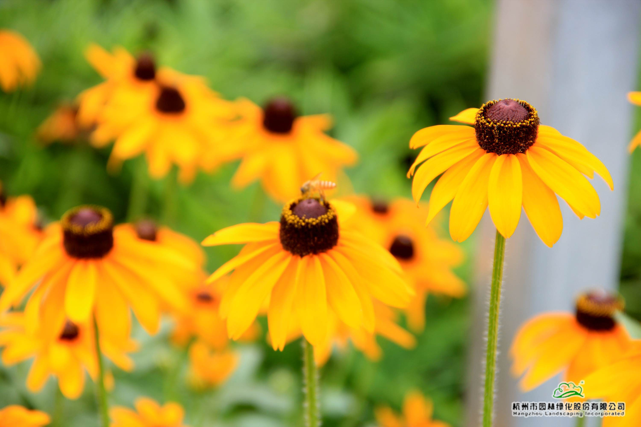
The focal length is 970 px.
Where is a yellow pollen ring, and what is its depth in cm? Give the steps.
Pixel: (90, 226)
Endpoints: (60, 223), (113, 219)
Size in the image = √((113 - 60)² + (223 - 219)²) = 53 px
Real size ≈ 2.1 cm
Distance = focal length × real size / size in the image = 970 × 2.1 / 53 = 38.4 cm
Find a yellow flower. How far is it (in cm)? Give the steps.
Pixel: (306, 273)
Endpoints: (210, 277), (400, 271)
Size in the image = √((400 - 210)² + (277 - 271)²) = 190 px
Real size ≈ 6.4 cm
Distance = focal length × real size / size in the image = 970 × 6.4 / 190 = 32.7 cm
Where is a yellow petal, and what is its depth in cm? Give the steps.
Pixel: (540, 205)
Endpoints: (520, 154), (555, 242)
Size in the image = √((555 - 520)² + (242 - 154)²) = 95 px
Real size ≈ 2.9 cm
Distance = focal length × real size / size in the image = 970 × 2.9 / 95 = 29.6 cm
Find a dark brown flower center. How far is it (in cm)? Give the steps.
Pixel: (506, 126)
Endpoints: (475, 129), (538, 123)
Size in the image = √((538 - 475)² + (129 - 123)²) = 63 px
Real size ≈ 2.0 cm
Distance = focal length × real size / size in the image = 970 × 2.0 / 63 = 30.8 cm
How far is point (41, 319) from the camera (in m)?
0.372
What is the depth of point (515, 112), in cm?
30.6
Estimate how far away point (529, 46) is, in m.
0.411
